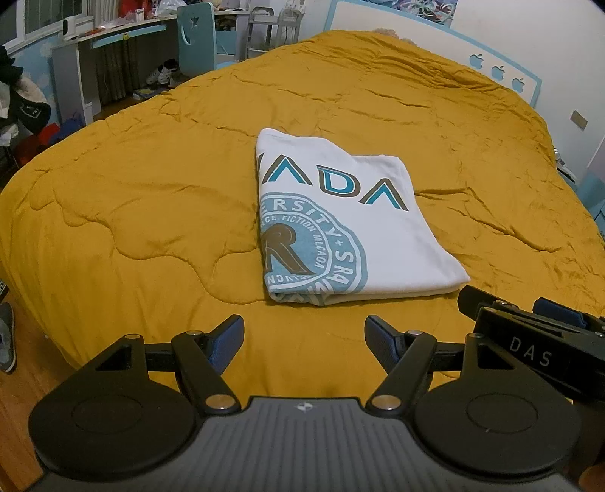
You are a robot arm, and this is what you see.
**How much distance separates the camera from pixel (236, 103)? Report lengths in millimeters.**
588 mm.

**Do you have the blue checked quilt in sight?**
No.

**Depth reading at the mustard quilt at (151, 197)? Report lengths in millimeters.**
304 mm.

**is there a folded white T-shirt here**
Yes.

